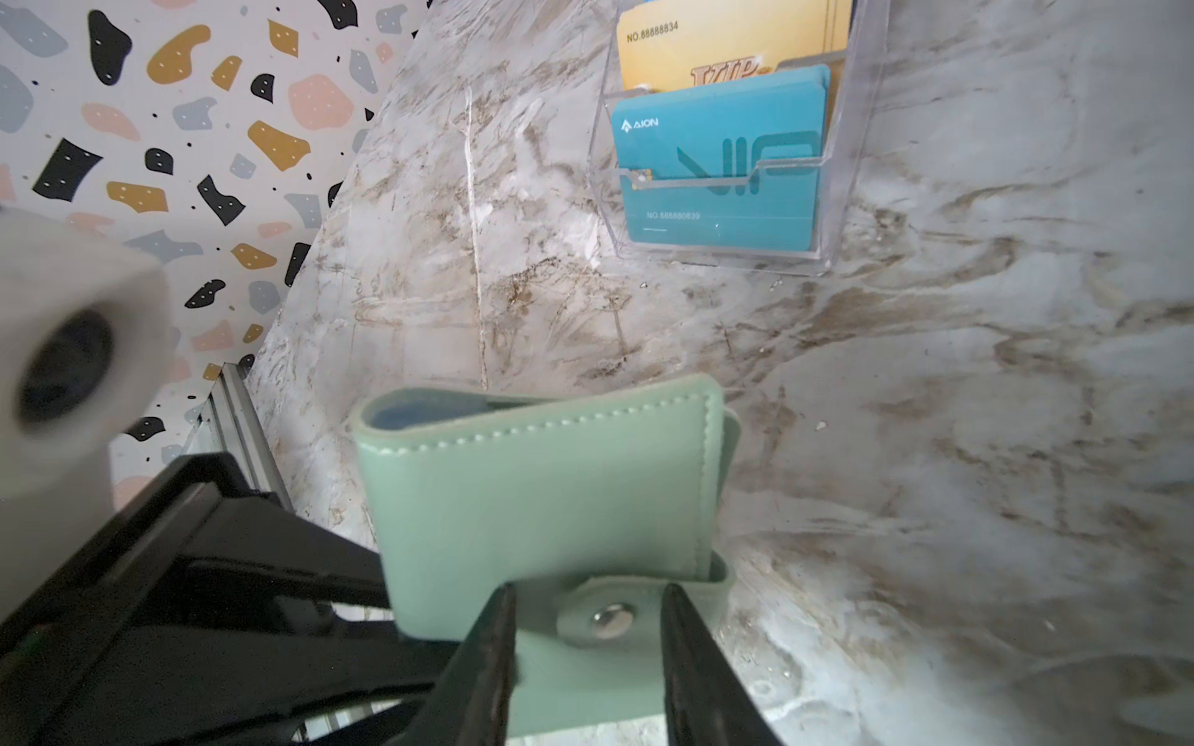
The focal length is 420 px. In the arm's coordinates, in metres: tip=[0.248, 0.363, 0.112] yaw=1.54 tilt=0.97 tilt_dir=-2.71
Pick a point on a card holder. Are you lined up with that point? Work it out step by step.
Card holder: at (566, 495)
Where the gripper would land if lowered straight down: (583, 607)
Gap right in the image ~ 0.007 m, after correcting for the viewing angle (in raw pixels, the point is left of the landing spot)
Gap up in the image ~ 0.021 m
Image right, in the arm's axes = (cos(yaw), sin(yaw)) = (cos(1.54), sin(1.54)) = (0.031, 1.000)
Image up, in the arm's axes = (-sin(yaw), cos(yaw)) = (-1.000, 0.031)
Move = gap right * image right + gap up * image up = 0.007 * (0.031, 1.000) + 0.021 * (-1.000, 0.031) = (-0.021, 0.008) m
New position = tip + move = (0.248, 0.363) + (-0.021, 0.008) = (0.227, 0.371) m
Length of the move = sqrt((-0.021)**2 + 0.008**2) = 0.022 m
Lined up (within 0.02 m)? 0.022 >= 0.02, so no
